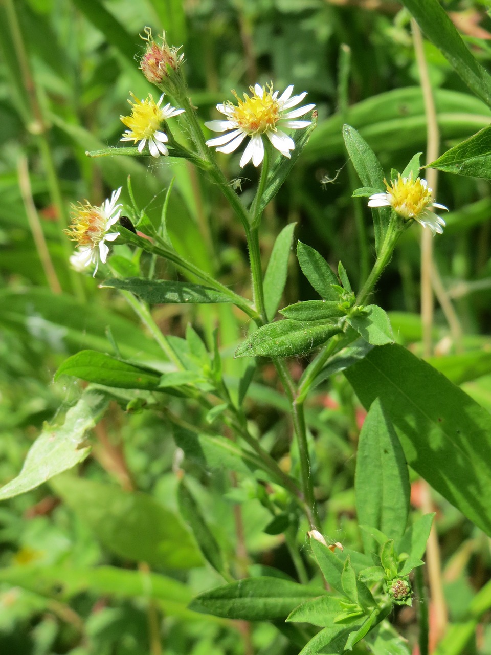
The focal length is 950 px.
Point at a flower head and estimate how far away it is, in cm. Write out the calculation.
Position in the image: (259, 122)
Opposite edges: (206, 143), (313, 105)
Span in the image = √((313 - 206)² + (143 - 105)²) = 114 px
Actual span ≈ 1.7 cm
Distance from the camera = focal length · actual span / span in the image = 950 · 1.7 / 114 = 14.2 cm
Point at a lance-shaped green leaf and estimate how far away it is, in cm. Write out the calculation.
Position in the image: (381, 479)
Opposite edges: (377, 399), (377, 548)
Span in the image = 548 - 399 = 149 px
Actual span ≈ 2.4 cm
Distance from the camera = focal length · actual span / span in the image = 950 · 2.4 / 149 = 15.3 cm
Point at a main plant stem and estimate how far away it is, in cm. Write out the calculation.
Position in the image: (257, 289)
Opposite edges: (185, 99), (316, 524)
Span in the image = √((316 - 185)² + (524 - 99)²) = 445 px
Actual span ≈ 6.8 cm
Distance from the camera = focal length · actual span / span in the image = 950 · 6.8 / 445 = 14.5 cm
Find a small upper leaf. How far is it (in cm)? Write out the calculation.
Position in the image: (254, 598)
Opposite edges: (191, 604), (324, 592)
Span in the image = √((324 - 191)² + (604 - 592)²) = 134 px
Actual span ≈ 2.1 cm
Distance from the camera = focal length · actual span / span in the image = 950 · 2.1 / 134 = 14.9 cm
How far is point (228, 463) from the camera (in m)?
0.16
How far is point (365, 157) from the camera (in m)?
0.14
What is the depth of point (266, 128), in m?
0.14
